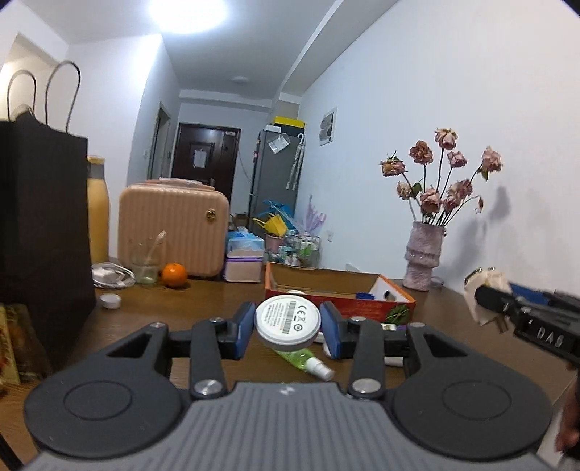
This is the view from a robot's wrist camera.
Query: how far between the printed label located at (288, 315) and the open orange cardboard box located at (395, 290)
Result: 57.4 cm
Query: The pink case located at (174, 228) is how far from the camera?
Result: 65.5 cm
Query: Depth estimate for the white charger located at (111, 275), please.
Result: 53.3 cm
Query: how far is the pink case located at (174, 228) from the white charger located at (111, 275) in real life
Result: 20.7 cm
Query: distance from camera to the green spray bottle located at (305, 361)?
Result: 37.5 cm
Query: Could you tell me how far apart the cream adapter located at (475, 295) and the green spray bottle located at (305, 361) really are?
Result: 27.0 cm
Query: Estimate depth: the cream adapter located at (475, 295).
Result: 17.9 cm
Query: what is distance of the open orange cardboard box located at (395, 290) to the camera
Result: 64.2 cm
